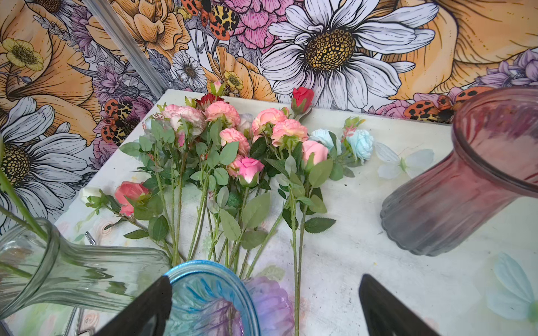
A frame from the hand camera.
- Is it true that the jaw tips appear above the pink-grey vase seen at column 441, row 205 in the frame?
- No.
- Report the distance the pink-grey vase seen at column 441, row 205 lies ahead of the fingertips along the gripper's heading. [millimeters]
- Around 113 millimeters to go.
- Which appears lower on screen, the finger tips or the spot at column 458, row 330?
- In the picture, the spot at column 458, row 330 appears lower than the finger tips.
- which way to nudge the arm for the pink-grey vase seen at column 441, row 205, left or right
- Going by the photo, right.
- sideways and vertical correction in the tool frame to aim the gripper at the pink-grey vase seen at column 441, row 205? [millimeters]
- You'd move 197 millimeters to the right and 34 millimeters down.
